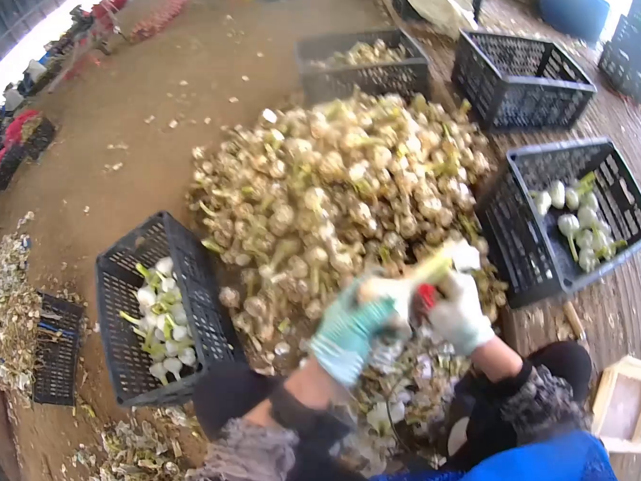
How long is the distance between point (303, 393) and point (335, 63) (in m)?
1.020

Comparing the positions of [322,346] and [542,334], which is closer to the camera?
[322,346]

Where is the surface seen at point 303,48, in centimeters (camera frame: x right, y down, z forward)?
(-7.7, -78.9, 102.3)

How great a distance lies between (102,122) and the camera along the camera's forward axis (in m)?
1.350

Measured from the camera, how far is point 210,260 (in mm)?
896

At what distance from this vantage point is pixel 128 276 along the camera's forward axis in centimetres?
74.2

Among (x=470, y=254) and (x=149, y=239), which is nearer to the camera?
(x=470, y=254)

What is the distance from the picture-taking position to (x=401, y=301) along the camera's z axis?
32.0 cm

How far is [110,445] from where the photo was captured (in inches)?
23.34

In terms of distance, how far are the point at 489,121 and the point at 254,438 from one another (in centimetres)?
96.8

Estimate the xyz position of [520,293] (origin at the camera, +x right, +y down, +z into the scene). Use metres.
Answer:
(0.450, 0.120, 0.542)

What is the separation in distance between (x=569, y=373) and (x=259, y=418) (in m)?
0.417

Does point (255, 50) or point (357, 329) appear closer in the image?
point (357, 329)

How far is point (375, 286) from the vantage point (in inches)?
12.72

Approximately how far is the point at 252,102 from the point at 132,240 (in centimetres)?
78.6

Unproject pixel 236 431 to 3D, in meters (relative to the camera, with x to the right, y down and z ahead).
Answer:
(-0.094, 0.208, 0.263)

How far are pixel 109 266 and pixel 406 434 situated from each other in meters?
0.910

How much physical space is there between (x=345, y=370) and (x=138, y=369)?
62.3 centimetres

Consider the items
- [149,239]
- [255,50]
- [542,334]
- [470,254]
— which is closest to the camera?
[470,254]

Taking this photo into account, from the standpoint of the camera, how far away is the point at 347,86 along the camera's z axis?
0.885 metres

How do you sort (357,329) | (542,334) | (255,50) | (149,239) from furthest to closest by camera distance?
(255,50)
(149,239)
(542,334)
(357,329)

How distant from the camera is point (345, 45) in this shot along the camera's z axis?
1.044m

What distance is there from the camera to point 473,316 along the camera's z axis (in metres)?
0.296
